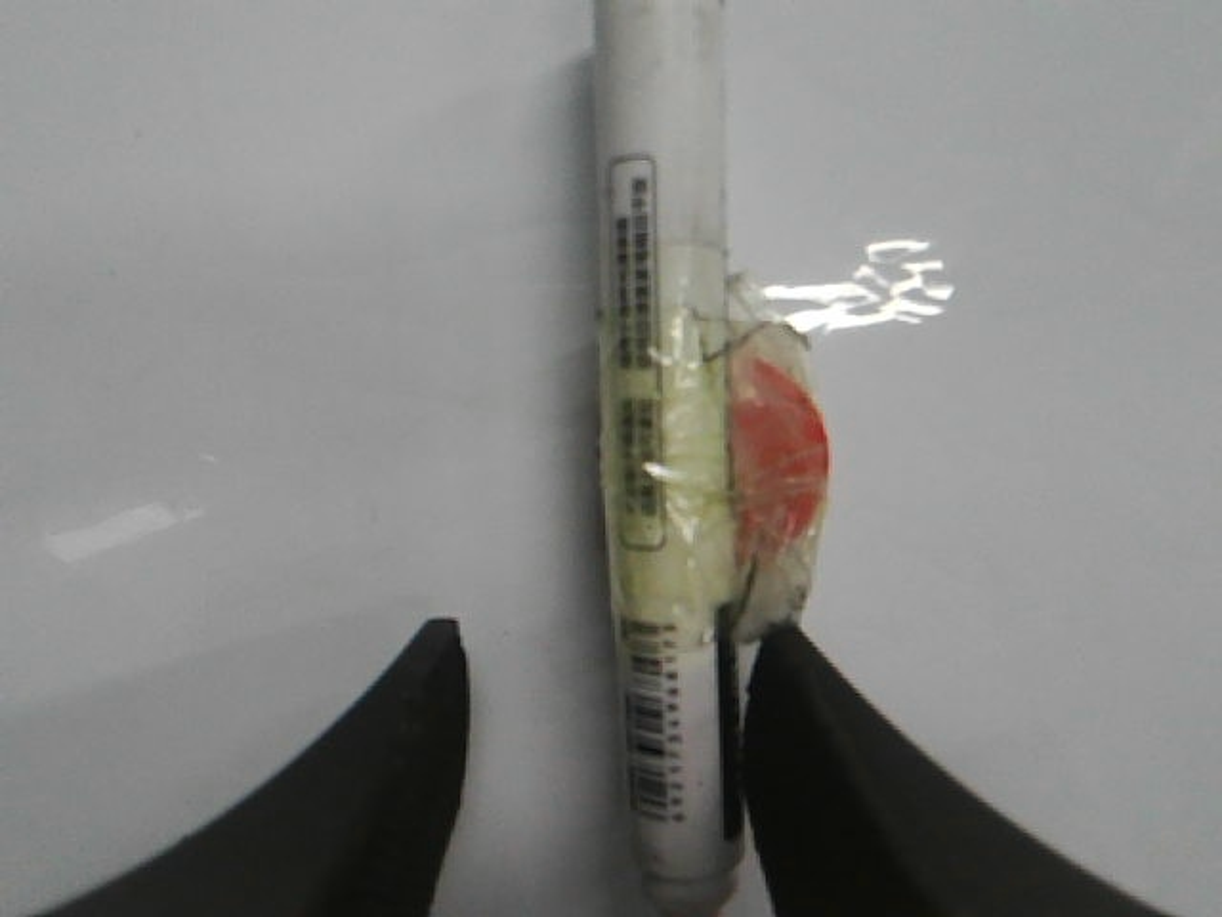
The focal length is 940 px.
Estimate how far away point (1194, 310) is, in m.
0.138
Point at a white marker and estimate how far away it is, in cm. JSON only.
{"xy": [659, 46], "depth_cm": 10.2}
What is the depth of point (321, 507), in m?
0.132
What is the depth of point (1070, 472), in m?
0.139
